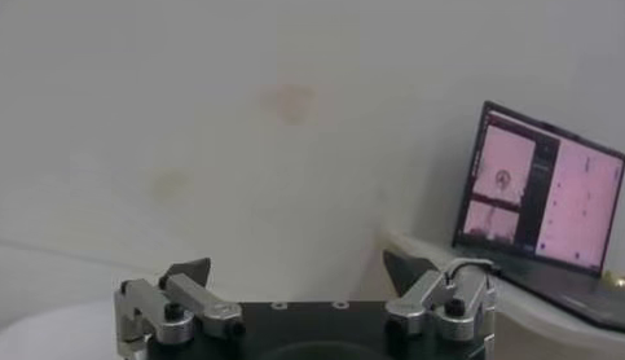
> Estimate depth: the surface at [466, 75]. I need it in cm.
77.2
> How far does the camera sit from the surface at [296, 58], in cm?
67.8
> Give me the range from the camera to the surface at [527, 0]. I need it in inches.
30.8
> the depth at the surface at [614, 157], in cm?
84.5
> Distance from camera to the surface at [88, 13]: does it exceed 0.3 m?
Yes
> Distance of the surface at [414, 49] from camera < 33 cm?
No
